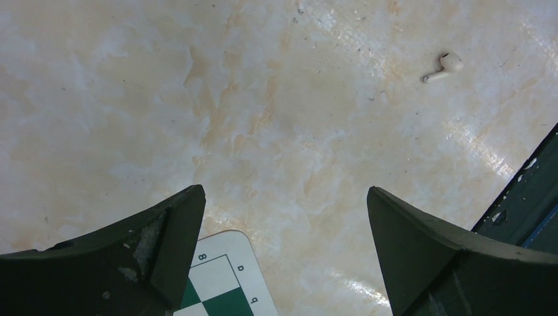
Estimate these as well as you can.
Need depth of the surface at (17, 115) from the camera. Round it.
That's 8 inches.

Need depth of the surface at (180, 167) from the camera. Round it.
That's 9 inches.

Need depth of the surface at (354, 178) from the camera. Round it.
That's 10 inches.

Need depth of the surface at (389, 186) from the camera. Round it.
That's 10 inches.

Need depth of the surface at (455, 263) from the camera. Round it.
That's 3 inches.

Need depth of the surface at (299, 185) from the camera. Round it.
That's 10 inches.

